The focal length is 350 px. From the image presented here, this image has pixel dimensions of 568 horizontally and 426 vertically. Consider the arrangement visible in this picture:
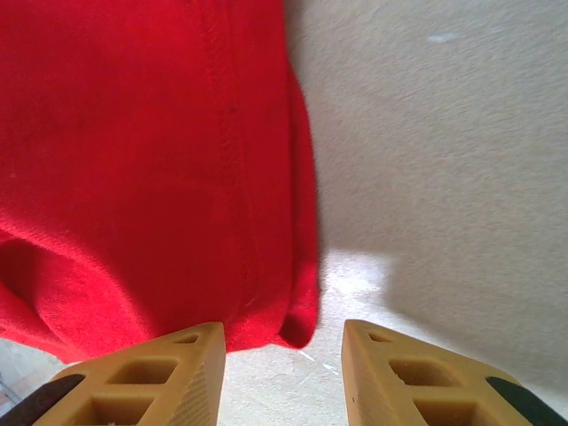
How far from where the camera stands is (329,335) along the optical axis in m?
0.116

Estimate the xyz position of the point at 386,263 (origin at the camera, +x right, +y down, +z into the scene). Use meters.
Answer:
(0.028, 0.014, 0.095)

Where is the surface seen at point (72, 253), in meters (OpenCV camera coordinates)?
(-0.054, 0.011, 0.090)

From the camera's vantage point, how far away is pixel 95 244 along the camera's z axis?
9.0 cm

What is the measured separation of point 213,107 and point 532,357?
0.096 m

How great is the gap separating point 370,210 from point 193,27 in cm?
6.2

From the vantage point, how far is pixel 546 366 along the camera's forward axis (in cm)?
7.9

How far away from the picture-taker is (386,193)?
0.290ft

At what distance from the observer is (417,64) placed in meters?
0.075

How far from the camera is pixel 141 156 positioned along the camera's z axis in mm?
90

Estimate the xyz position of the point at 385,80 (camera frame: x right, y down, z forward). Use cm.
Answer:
(2.4, -3.0, 8.0)

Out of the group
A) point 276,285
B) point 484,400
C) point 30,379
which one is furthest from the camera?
point 30,379

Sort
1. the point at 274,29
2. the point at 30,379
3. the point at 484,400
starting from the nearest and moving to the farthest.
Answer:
the point at 484,400, the point at 274,29, the point at 30,379

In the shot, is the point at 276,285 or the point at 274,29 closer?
the point at 274,29

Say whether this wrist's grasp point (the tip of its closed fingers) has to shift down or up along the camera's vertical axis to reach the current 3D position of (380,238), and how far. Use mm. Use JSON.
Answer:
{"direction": "up", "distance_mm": 27}

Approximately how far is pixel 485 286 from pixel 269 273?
55 millimetres

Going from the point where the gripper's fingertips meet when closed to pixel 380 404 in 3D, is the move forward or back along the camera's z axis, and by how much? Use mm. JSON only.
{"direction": "back", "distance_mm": 33}

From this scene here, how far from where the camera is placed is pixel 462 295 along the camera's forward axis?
8.5 cm

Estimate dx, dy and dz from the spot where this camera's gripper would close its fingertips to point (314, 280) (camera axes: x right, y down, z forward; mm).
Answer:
(9, -13, 13)

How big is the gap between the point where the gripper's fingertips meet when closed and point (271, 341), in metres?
0.023

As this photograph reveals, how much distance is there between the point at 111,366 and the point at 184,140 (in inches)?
2.12

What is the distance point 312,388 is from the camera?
0.129 meters

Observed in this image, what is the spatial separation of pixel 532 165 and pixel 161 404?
3.19 inches

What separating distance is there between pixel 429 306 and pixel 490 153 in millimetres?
42

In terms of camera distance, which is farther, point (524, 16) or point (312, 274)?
point (312, 274)

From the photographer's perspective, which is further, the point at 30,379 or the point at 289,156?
the point at 30,379

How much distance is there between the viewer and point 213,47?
81mm
